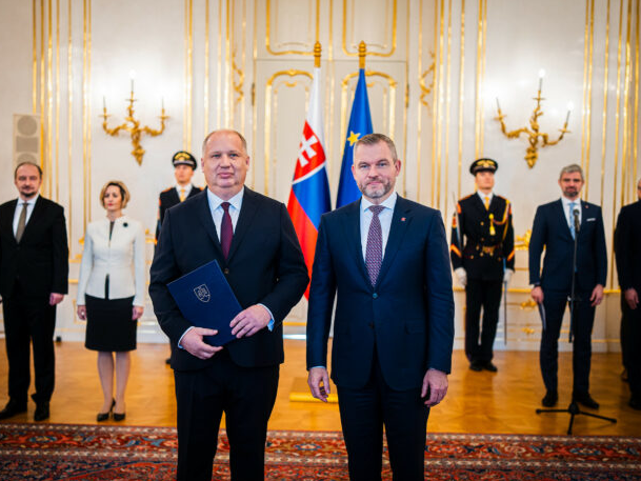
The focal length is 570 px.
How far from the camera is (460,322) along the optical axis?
601 cm

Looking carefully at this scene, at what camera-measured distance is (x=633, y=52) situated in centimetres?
588

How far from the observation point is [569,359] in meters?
5.53

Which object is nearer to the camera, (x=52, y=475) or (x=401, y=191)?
(x=52, y=475)

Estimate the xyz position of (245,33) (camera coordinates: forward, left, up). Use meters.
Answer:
(6.22, 0.82, 2.28)

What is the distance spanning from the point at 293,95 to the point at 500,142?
228 centimetres

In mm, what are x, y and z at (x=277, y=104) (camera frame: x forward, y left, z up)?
(6242, 476, 1498)

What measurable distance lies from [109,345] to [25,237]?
884 mm

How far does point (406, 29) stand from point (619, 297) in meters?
3.62

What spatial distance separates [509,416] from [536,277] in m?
1.00

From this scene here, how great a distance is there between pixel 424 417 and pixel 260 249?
814 millimetres

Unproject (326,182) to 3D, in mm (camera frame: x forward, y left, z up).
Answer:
(4144, -46, 423)

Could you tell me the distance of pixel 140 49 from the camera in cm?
600

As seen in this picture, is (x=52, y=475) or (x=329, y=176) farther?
(x=329, y=176)

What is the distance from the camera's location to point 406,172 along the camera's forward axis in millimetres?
6190

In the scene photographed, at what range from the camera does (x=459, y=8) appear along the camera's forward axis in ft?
19.5

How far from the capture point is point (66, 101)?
6.03m

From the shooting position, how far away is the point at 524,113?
592cm

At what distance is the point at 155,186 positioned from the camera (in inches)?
238

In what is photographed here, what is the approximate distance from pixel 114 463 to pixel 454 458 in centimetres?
179

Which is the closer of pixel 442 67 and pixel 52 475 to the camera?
pixel 52 475
